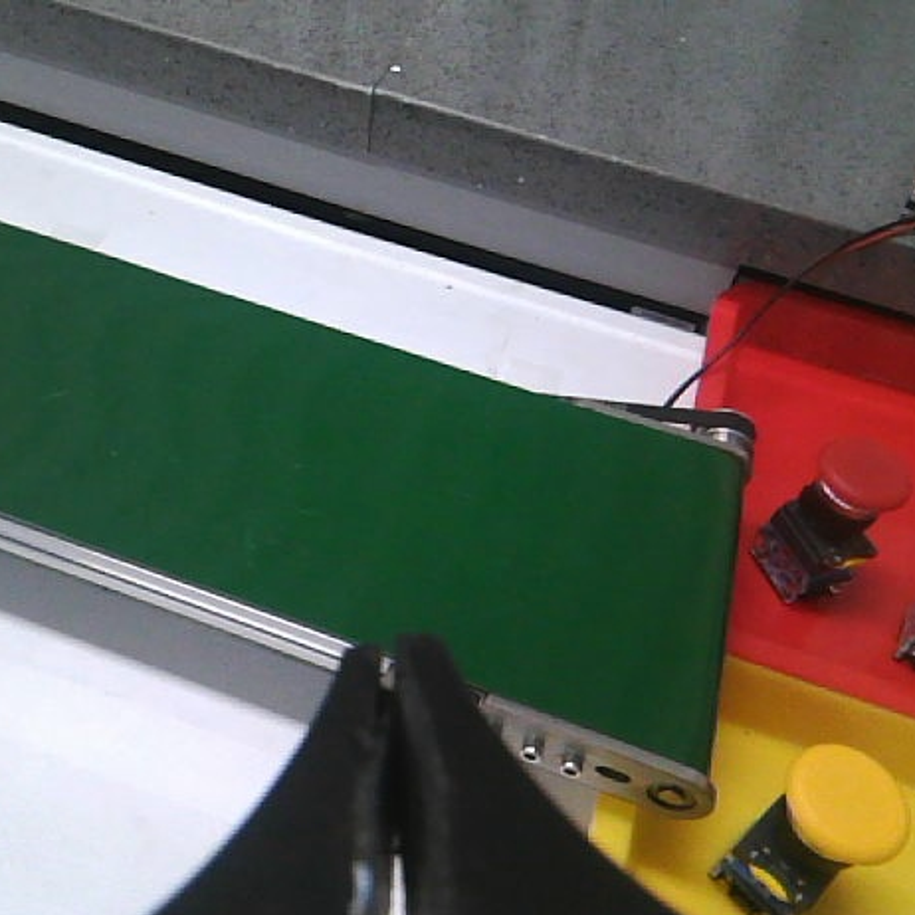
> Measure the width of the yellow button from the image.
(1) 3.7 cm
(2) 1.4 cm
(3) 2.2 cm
1
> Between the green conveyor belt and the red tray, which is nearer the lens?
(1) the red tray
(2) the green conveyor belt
2
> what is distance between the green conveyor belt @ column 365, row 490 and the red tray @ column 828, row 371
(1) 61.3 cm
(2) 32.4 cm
2
